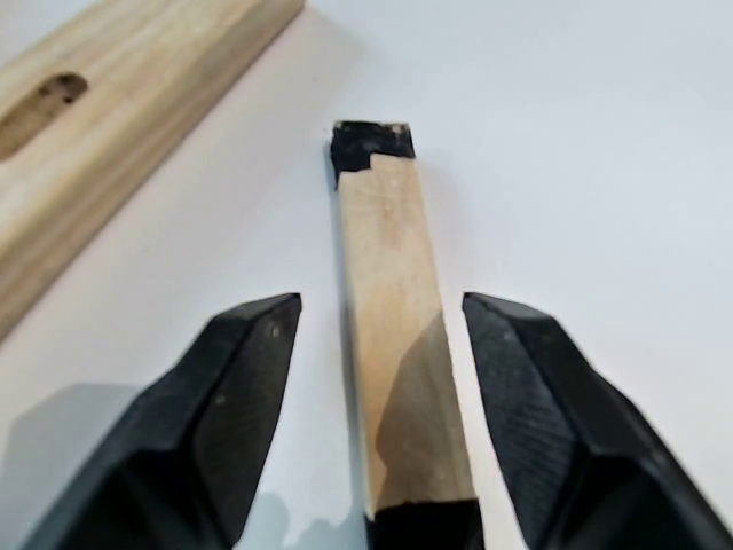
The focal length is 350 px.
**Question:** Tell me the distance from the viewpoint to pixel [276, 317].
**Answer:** about 82 mm

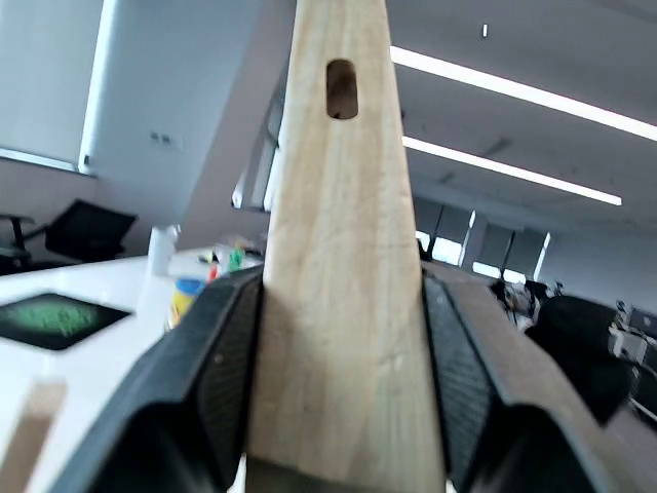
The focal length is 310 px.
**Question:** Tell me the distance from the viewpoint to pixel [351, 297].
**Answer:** about 77 mm

